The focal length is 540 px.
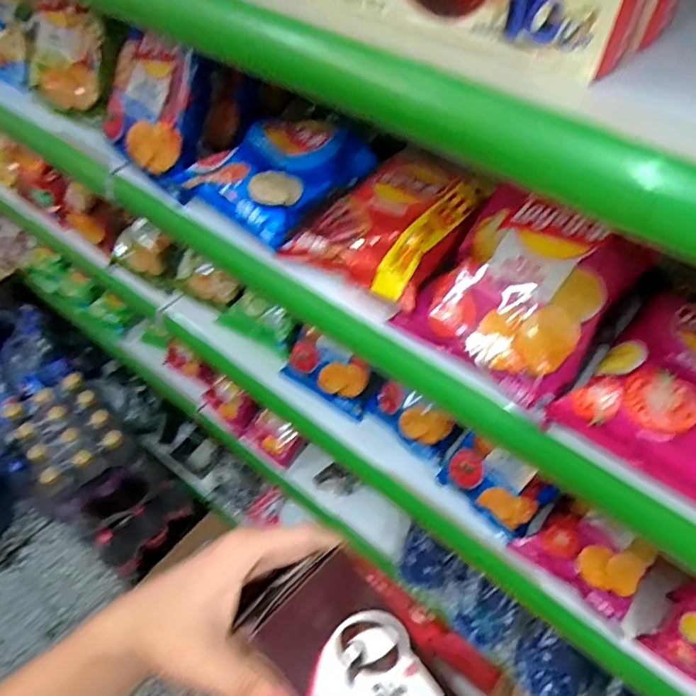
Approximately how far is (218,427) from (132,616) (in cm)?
84.8

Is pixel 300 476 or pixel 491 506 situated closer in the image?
pixel 491 506

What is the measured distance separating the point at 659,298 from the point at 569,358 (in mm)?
104

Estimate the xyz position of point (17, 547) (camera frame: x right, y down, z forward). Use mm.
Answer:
(-837, 505, 1375)

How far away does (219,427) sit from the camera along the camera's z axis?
3.628 ft

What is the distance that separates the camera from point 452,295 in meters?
0.473

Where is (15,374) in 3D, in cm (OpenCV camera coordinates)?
(-77.3, 6.2, 126.3)

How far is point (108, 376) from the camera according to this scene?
138.7cm

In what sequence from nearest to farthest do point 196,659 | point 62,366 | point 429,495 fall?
point 196,659 < point 429,495 < point 62,366

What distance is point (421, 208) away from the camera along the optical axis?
20.48 inches

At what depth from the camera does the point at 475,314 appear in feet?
1.510

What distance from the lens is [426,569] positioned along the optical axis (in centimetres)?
87.5

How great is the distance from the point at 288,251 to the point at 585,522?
442 mm

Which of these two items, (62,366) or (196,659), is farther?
(62,366)

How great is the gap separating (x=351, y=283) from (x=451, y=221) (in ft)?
0.371

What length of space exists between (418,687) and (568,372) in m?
0.279

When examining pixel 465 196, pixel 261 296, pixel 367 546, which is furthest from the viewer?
pixel 367 546

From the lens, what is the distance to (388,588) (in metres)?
1.044

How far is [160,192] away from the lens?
64.4 cm

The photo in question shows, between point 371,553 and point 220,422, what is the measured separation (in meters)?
0.398

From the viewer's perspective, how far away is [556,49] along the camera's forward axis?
0.308 meters

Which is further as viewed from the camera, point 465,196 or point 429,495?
point 429,495

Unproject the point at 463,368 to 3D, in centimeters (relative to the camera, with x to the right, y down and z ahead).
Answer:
(10.5, 1.9, 49.3)
